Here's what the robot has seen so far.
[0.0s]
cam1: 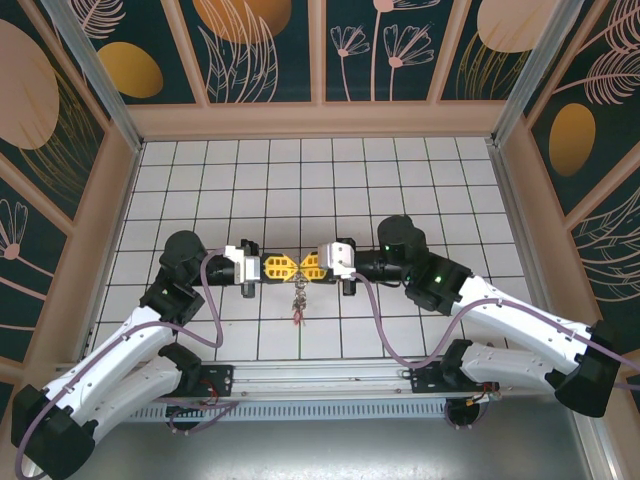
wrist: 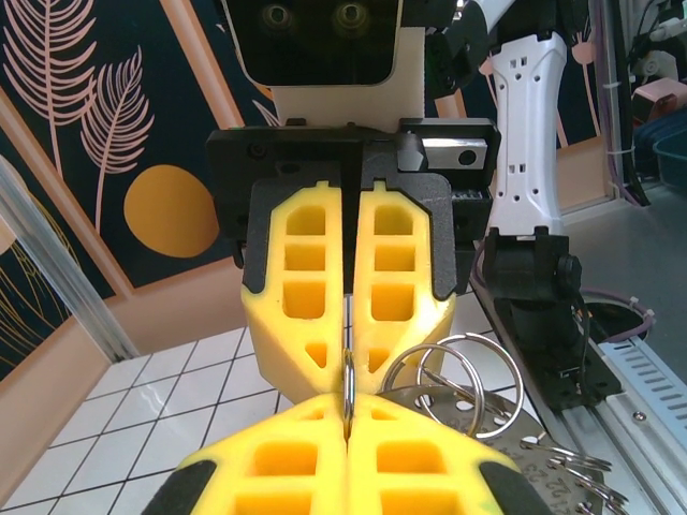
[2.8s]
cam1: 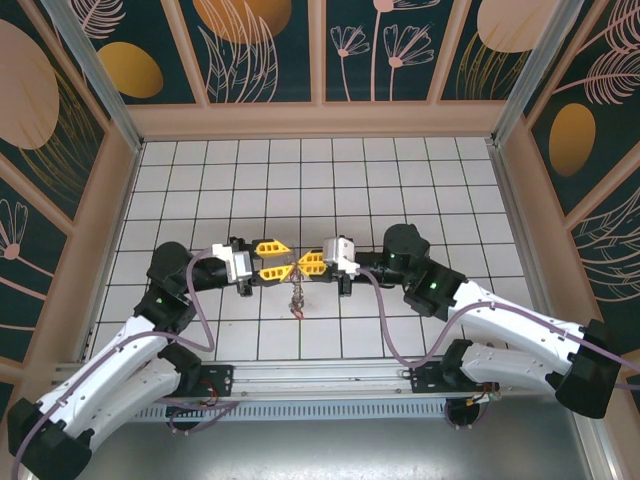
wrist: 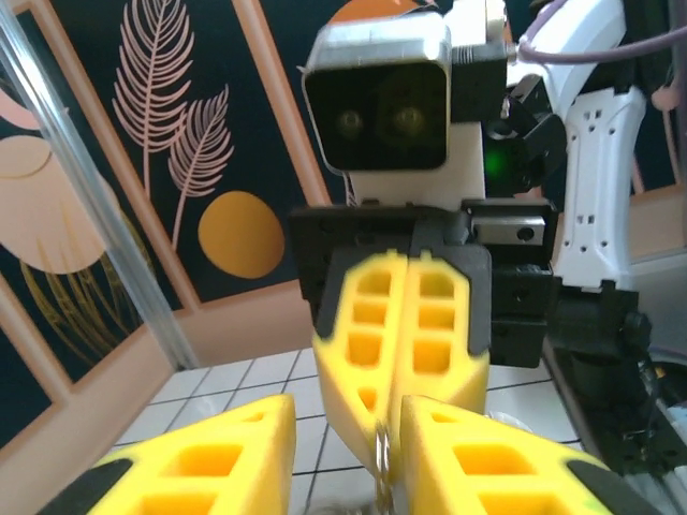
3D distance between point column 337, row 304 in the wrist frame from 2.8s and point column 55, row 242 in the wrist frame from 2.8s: 80.1 cm
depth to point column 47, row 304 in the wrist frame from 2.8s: 70.8 cm
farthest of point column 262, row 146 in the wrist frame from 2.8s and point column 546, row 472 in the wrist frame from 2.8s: point column 262, row 146 in the wrist frame from 2.8s
